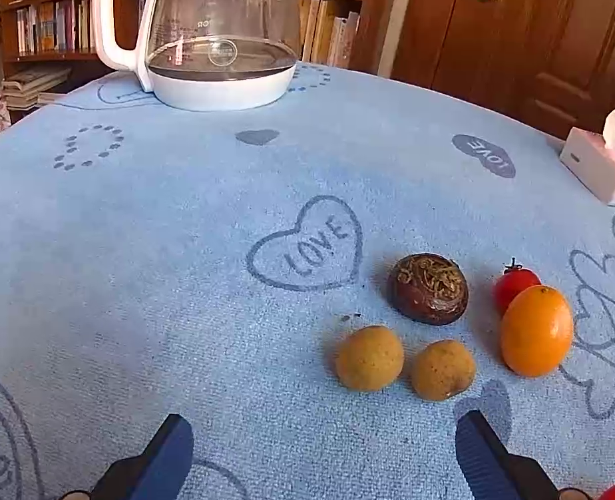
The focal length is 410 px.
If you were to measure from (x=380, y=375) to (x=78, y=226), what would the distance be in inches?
7.12

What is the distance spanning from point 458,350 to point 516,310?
0.041 meters

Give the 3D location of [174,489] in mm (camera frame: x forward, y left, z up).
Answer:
(88, 35, -60)

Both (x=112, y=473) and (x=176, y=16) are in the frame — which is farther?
(x=176, y=16)

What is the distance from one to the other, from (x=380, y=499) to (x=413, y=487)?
15 mm

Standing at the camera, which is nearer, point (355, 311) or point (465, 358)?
point (465, 358)

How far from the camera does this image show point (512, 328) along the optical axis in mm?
171

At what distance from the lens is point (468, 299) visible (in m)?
0.211

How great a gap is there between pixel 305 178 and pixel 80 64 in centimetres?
164.1

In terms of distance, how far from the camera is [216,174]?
10.33 inches

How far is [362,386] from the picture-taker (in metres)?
0.154

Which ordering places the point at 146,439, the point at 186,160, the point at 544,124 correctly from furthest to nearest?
the point at 544,124 → the point at 186,160 → the point at 146,439

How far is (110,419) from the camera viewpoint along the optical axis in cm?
13.5

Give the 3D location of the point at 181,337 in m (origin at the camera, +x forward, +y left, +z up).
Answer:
(0.169, 0.055, -0.037)

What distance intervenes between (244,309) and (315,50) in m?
1.009

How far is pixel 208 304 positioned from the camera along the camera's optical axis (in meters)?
0.185

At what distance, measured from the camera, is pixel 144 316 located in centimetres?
17.4

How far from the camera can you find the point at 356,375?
153mm

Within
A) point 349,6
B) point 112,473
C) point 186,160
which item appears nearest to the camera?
point 112,473

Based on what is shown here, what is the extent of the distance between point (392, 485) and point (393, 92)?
0.418 metres

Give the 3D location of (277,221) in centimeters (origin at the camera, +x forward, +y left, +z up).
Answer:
(23.6, 1.7, 1.7)

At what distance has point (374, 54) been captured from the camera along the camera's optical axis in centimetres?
109.3

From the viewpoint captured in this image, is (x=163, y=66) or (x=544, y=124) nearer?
(x=163, y=66)
